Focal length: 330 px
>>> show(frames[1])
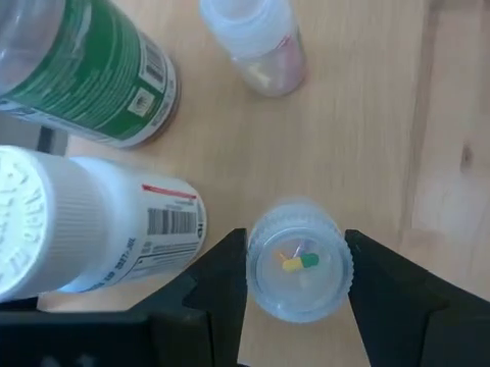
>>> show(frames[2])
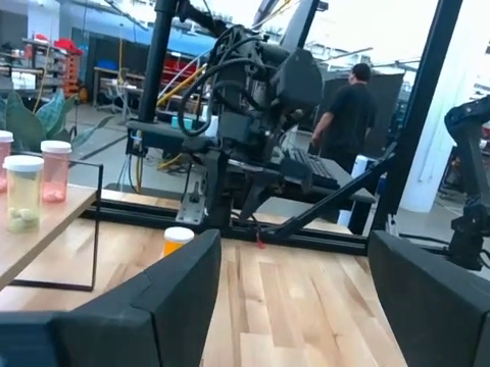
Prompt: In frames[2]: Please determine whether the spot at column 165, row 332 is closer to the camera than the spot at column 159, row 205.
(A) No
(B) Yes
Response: B

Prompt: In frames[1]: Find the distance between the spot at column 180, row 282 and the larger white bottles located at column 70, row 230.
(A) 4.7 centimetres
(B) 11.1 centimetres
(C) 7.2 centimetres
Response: A

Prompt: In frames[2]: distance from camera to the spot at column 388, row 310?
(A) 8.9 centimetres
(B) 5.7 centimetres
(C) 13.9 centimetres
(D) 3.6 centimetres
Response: A

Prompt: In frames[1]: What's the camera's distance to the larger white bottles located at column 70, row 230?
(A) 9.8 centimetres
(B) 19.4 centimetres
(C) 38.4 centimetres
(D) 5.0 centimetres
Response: A

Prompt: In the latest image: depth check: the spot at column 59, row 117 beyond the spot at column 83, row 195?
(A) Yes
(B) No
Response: A

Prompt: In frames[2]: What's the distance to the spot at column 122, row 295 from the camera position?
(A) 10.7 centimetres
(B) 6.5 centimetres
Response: B

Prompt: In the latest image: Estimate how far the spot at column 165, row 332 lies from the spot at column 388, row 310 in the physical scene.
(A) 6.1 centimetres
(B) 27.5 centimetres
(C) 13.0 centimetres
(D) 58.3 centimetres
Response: A

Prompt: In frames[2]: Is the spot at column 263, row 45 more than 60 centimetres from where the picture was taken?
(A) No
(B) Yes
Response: A

